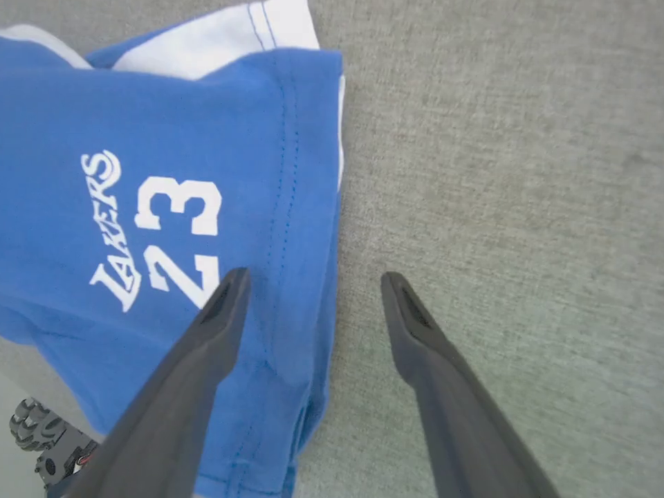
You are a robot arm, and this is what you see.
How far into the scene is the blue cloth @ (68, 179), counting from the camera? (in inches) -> 5.0
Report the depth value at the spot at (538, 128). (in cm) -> 10.0
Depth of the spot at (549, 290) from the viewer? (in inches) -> 3.9
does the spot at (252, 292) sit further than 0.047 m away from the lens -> yes
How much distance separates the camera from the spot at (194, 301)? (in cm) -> 12.3
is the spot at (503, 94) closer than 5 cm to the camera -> no
